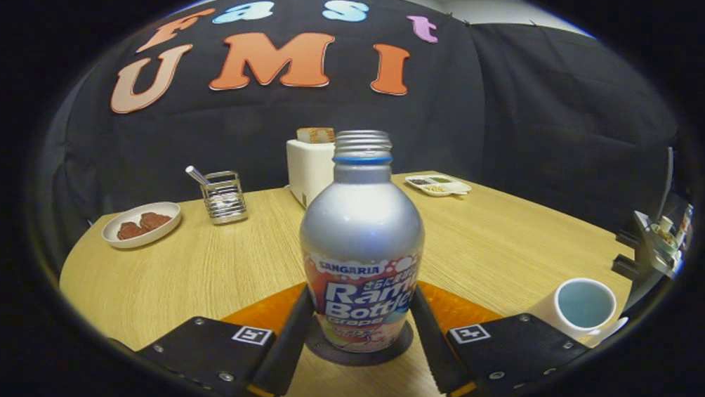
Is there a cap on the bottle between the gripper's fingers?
No, it's open.
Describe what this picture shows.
A gripper with black and orange fingers is around a silver bottle on a wooden table, with dishes and other tableware nearby and large coloured letters on a black backdrop.
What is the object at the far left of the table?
It is a white oval dish with two reddish-brown pieces of what looks like food on it.
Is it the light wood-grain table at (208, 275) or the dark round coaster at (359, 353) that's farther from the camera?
light wood-grain table
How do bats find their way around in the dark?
Many bats make high-pitched sounds and listen for the echoes.
